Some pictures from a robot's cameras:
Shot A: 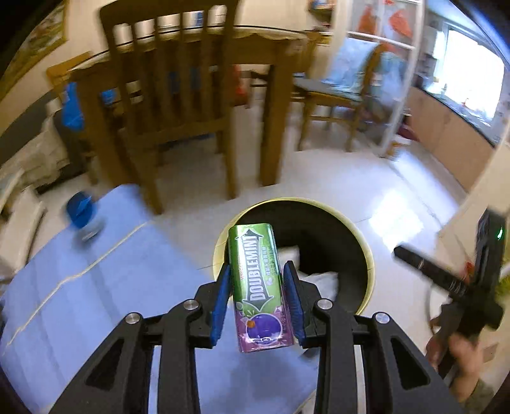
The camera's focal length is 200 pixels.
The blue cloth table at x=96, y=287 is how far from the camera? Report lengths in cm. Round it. 19
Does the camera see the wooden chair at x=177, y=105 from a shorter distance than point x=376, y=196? Yes
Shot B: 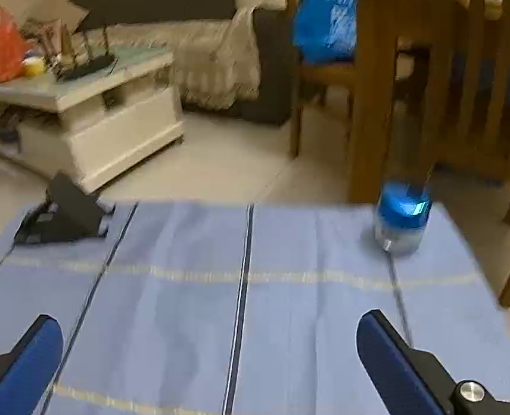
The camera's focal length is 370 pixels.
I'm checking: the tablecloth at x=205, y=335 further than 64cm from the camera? No
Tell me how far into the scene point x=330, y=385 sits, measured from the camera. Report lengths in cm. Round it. 28
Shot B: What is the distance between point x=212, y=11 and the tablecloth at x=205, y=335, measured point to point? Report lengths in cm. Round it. 231
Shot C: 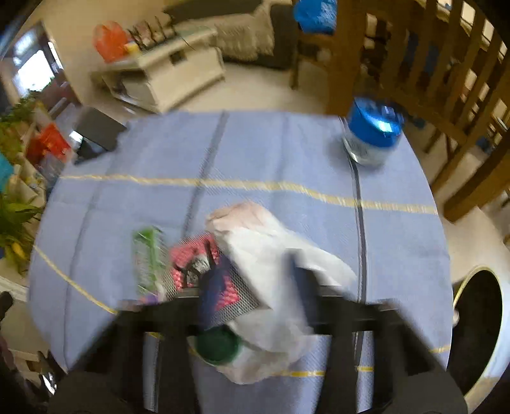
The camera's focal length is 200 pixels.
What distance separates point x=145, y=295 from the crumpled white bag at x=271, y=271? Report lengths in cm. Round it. 11
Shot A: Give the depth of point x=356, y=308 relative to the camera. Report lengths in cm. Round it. 24
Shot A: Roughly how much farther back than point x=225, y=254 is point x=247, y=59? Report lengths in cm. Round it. 22
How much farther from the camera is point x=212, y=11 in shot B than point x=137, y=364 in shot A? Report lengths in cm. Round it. 210
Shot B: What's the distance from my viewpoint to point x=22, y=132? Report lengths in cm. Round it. 138
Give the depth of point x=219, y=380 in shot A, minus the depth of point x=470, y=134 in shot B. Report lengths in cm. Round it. -56
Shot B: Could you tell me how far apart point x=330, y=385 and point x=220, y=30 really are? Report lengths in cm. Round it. 190
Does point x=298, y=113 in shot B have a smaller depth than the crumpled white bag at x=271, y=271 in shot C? No
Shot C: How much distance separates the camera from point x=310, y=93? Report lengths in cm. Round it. 104
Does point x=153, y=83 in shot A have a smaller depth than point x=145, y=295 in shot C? No
